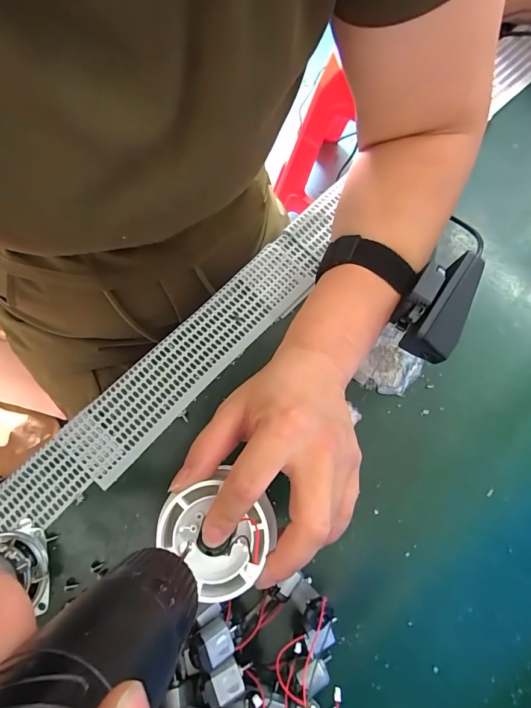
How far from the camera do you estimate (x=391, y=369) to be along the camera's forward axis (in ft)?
0.932

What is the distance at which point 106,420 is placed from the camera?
0.262m

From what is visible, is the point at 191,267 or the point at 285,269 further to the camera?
the point at 191,267

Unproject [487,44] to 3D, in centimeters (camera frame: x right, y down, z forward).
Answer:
(12.9, -18.1, 22.3)

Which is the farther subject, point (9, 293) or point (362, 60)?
point (9, 293)

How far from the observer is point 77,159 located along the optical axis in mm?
174

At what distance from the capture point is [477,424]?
28.5 cm

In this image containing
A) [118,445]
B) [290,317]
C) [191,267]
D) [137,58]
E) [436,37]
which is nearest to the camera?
[137,58]

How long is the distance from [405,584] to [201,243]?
0.310 metres

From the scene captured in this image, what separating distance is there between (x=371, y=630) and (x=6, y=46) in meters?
0.355

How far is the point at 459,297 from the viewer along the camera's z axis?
0.239 m

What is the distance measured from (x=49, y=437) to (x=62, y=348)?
1.958ft

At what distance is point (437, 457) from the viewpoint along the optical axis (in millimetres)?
271

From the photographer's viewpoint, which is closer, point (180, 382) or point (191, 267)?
point (180, 382)

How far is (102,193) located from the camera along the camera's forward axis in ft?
0.637

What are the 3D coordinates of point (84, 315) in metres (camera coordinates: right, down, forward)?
(-0.173, -0.037, 0.342)

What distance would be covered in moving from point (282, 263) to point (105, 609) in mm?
260

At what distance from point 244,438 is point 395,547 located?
146 millimetres

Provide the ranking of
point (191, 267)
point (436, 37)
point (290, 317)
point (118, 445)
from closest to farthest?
point (436, 37), point (118, 445), point (290, 317), point (191, 267)

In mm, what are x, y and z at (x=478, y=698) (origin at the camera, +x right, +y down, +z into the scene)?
(133, 217, 229)

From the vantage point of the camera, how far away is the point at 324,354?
223 mm

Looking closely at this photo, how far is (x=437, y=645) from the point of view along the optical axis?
0.780 feet

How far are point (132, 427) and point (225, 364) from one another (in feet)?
0.274
